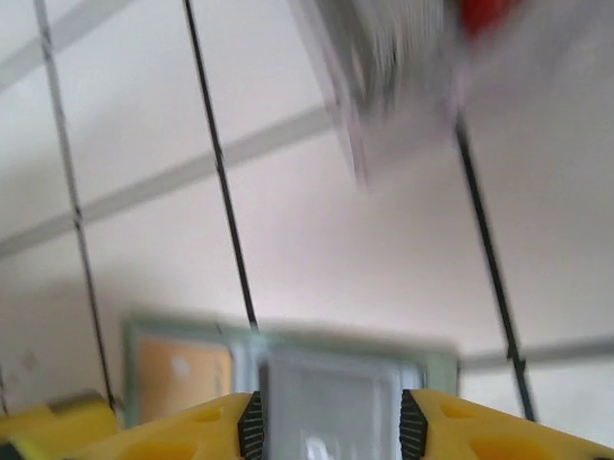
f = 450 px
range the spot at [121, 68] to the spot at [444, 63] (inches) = 6.3
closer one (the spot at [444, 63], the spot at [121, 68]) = spot at [444, 63]
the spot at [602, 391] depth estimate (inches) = 5.1
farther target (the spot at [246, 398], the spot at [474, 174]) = spot at [474, 174]
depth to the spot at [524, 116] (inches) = 5.6
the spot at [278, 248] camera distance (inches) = 7.2
